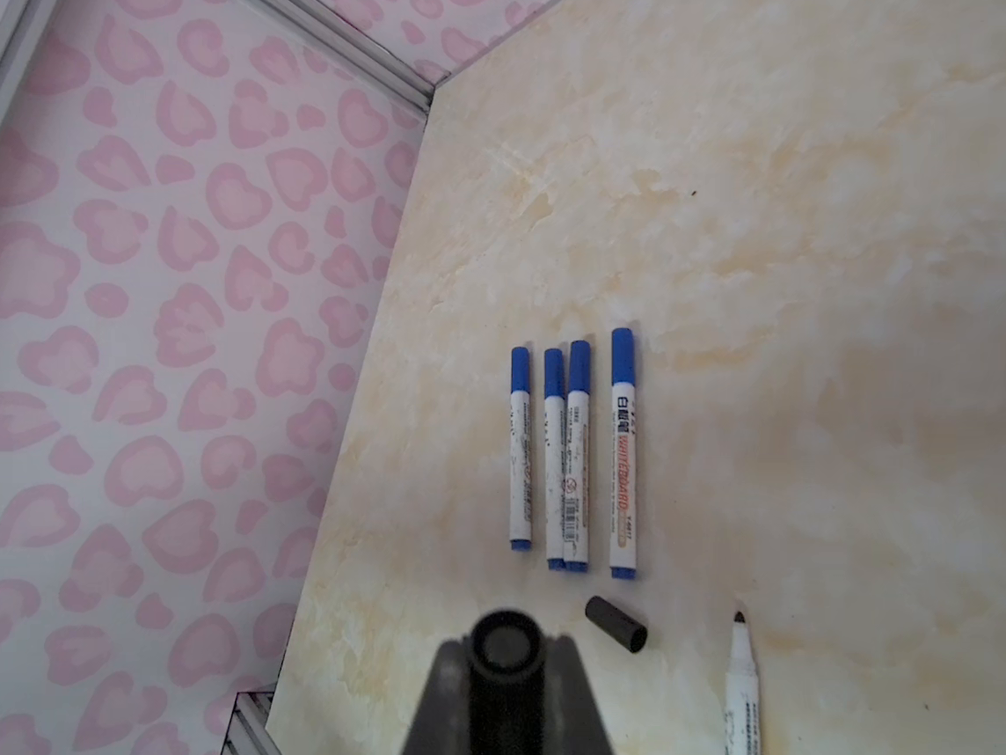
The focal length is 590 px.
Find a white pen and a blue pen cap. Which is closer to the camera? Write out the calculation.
White pen: pixel (555, 355), depth ≈ 41.4 cm
Blue pen cap: pixel (620, 333), depth ≈ 36.9 cm
Depths: 36.9 < 41.4
Closer: blue pen cap
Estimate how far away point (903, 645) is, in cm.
22.5
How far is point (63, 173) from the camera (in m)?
0.589
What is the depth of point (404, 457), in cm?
54.8
